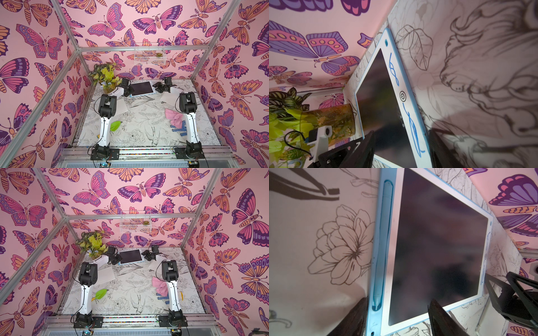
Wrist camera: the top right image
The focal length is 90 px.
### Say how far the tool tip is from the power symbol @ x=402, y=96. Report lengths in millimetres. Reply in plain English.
The separation between the fingertips and the power symbol @ x=402, y=96 measures 44 mm.

